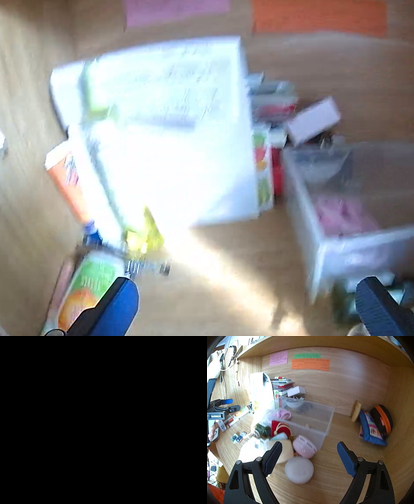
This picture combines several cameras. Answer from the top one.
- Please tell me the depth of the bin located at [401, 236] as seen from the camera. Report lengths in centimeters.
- The camera is 16.3 cm from the bin located at [401, 236].
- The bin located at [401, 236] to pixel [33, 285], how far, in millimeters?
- Just about 345 mm.
